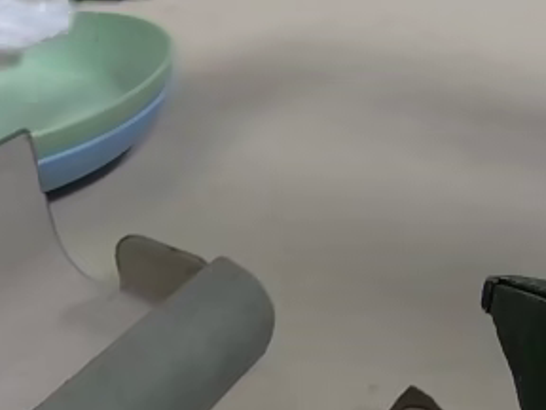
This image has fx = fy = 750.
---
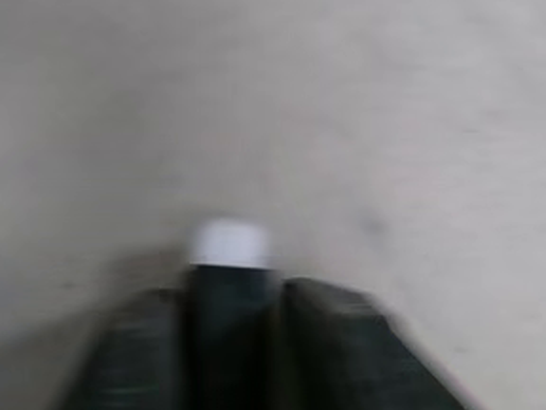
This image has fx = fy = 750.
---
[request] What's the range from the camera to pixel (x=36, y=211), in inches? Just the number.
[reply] 4.5
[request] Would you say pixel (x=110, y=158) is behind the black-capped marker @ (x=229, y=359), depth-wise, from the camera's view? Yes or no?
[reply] yes
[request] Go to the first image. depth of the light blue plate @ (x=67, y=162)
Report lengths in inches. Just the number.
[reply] 10.8
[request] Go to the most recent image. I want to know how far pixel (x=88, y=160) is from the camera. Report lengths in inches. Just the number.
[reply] 4.6
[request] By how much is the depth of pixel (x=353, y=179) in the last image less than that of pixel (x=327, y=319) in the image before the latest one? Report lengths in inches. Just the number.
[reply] 4.3
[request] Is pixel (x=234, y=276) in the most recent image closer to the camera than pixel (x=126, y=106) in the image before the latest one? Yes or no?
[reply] yes
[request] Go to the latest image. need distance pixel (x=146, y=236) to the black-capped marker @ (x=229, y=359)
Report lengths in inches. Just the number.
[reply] 1.1
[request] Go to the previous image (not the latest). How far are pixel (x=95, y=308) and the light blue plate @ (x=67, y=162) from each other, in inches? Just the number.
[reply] 2.9
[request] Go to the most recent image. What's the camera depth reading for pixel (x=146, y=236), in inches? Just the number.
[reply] 4.5
